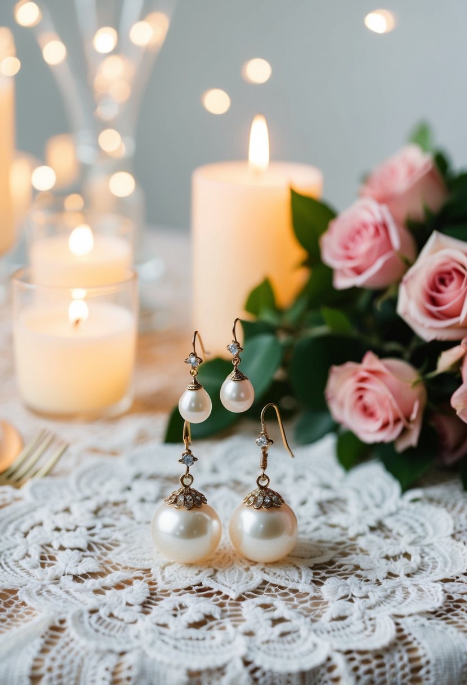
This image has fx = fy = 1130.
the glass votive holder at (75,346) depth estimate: 56.3 cm
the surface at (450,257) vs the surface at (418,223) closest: The surface at (450,257)
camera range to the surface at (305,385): 54.4 cm
